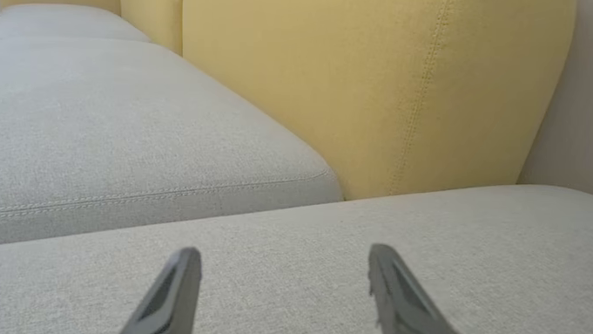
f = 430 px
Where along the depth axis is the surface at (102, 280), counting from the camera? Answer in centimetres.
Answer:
26.7 centimetres
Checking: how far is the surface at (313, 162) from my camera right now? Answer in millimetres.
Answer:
641 millimetres
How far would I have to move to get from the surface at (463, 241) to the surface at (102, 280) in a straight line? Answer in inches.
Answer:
11.5 inches
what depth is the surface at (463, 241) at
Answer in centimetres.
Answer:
37.1 centimetres
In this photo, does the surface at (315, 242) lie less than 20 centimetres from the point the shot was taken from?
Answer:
No
